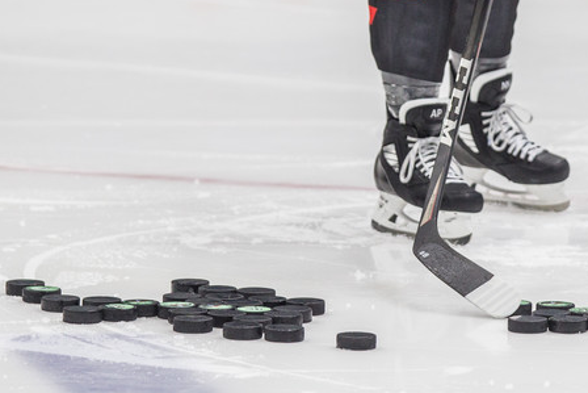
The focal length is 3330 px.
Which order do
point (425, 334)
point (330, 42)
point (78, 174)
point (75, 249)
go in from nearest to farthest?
point (425, 334) < point (75, 249) < point (78, 174) < point (330, 42)

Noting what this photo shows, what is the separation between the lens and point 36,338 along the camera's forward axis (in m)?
4.40

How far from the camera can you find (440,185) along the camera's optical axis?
5167mm

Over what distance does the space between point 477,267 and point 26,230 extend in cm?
138

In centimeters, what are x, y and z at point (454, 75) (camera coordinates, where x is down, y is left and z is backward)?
(-24, -32, -673)

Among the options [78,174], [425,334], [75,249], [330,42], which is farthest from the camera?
[330,42]

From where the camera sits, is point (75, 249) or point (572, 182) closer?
point (75, 249)

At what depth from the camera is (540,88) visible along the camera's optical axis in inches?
379

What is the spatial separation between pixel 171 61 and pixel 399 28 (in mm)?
4459

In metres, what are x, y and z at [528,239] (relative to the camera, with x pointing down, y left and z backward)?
(0.08, -0.43, -6.10)

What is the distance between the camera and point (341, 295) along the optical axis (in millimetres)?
5093

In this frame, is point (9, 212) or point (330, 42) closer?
point (9, 212)

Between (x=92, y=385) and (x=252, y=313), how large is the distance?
71 cm

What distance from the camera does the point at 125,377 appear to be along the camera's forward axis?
399cm

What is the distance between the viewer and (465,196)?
5.86 meters

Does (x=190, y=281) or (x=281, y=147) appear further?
(x=281, y=147)

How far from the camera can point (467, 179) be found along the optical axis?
22.9 ft

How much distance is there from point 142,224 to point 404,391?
2.38m

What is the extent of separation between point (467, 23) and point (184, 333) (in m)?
2.40

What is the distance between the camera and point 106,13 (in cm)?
1241

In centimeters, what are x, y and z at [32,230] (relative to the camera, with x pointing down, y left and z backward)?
(6, 48, -610)

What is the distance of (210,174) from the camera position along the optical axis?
24.4 ft

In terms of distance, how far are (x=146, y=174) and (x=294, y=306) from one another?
107 inches
